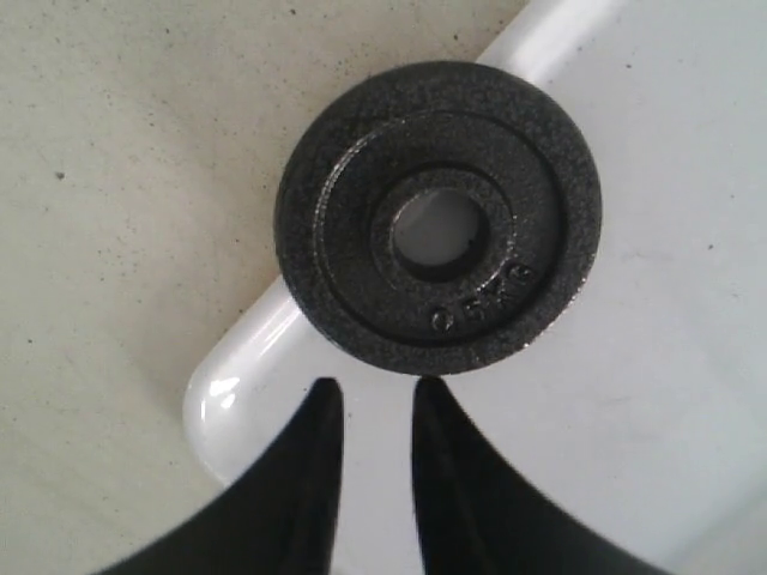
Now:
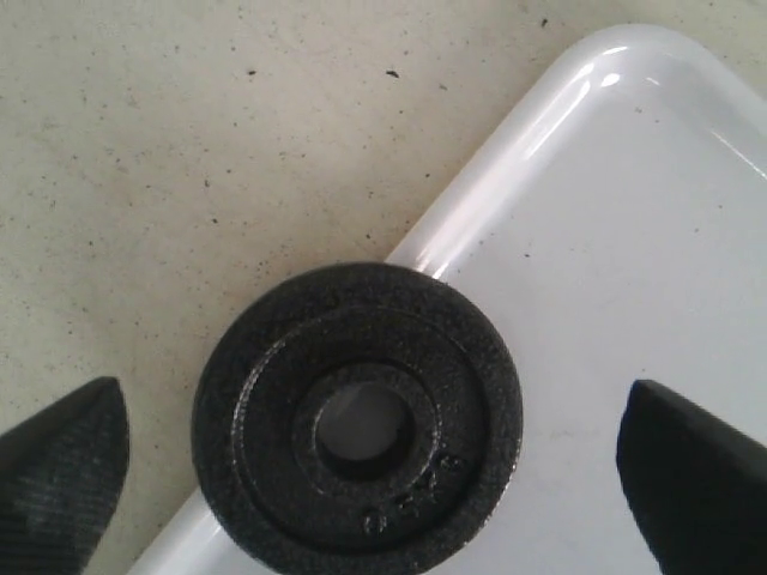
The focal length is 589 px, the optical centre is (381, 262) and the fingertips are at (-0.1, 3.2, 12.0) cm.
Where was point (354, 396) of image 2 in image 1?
[429, 204]
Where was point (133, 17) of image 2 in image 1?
out of view
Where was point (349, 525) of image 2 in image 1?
[418, 320]
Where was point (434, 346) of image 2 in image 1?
[519, 156]
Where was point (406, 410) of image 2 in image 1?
[482, 220]
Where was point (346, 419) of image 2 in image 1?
[420, 227]
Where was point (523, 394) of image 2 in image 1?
[603, 211]
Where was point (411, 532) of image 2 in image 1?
[476, 331]
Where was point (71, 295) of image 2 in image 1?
[150, 86]
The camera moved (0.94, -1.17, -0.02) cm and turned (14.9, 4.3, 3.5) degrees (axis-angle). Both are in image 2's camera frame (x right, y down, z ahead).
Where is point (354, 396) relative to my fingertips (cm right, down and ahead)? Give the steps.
In image 1: (429, 204)
Lens distortion: small
Corrected for the turn = (429, 204) rotated by (-14.9, -4.3, -3.5) degrees = (386, 357)
Disparity in y = 357 − 396 = -39 px
Pixels from centre = 357 − 262 = 95 px
Depth = (focal length × move down − pixels from centre × move ahead) / disparity = (589 × (-1.17) − 95 × (-0.02)) / (-39) = (-689.13 − (-1.9)) / (-39) = -687.23 / (-39) = 17.6 cm
Right of the camera = (x − centre x) × depth / focal length = (354 − 381) × 17.6 / 589 = -0.8 cm
Down from the camera = (y − centre y) × depth / focal length = (396 − 262) × 17.6 / 589 = 4.0 cm
From the fingertips = (right, down, depth) − fingertips = (-0.8, 4.0, 17.6) − (-0.1, 3.2, 12.0) = (-0.7, 0.8, 5.6) cm
Between the fingers? no
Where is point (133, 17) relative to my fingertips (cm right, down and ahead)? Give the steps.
In image 1: out of view, so can't triangulate
Depth by eye ≈ 18.3 cm
Right of the camera ≈ -7.6 cm
Down from the camera ≈ -7.5 cm
From the fingertips = (right, down, depth) − fingertips = (-7.6, -7.5, 18.3) − (-0.1, 3.2, 12.0) = (-7.5, -10.7, 6.3) cm
Between the fingers? no
